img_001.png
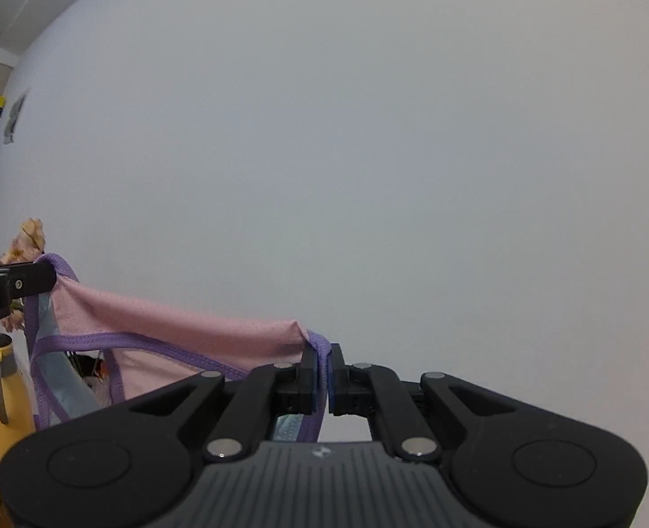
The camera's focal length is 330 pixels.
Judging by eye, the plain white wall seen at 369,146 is 446 mm from the camera.
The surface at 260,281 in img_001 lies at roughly 505 mm from the camera.
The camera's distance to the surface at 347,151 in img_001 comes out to 457 mm.
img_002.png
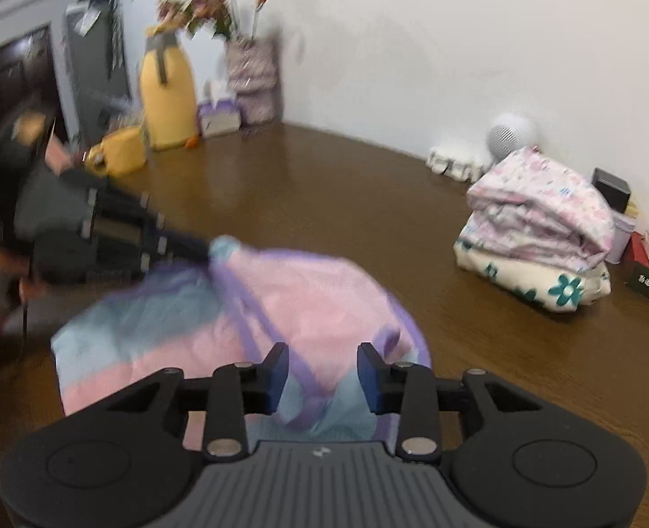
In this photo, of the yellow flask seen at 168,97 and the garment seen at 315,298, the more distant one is the yellow flask.
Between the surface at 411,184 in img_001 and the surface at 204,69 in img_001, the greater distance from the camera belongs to the surface at 204,69 in img_001.
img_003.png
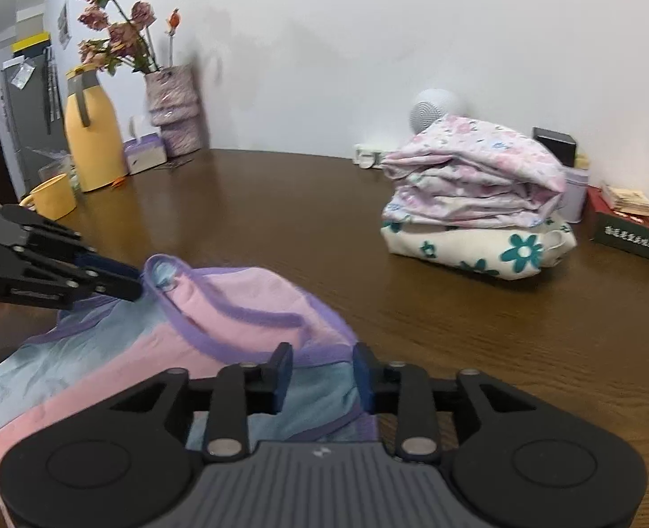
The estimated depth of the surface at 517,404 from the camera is 68 mm.
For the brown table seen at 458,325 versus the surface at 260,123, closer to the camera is the brown table seen at 458,325.
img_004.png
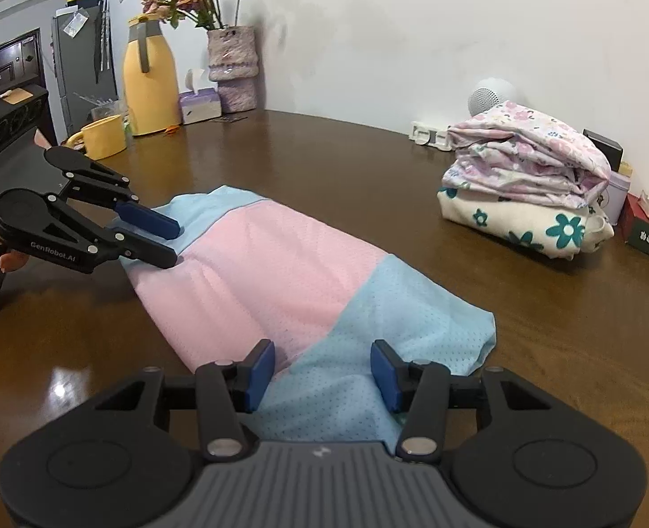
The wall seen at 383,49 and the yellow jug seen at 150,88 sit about 529 mm from each other.
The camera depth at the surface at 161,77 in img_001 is 621 mm.
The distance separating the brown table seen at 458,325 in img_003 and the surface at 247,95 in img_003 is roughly 671 mm.
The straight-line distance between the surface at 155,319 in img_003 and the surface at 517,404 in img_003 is 243 mm.
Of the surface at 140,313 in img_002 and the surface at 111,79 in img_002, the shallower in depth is the surface at 140,313 in img_002.
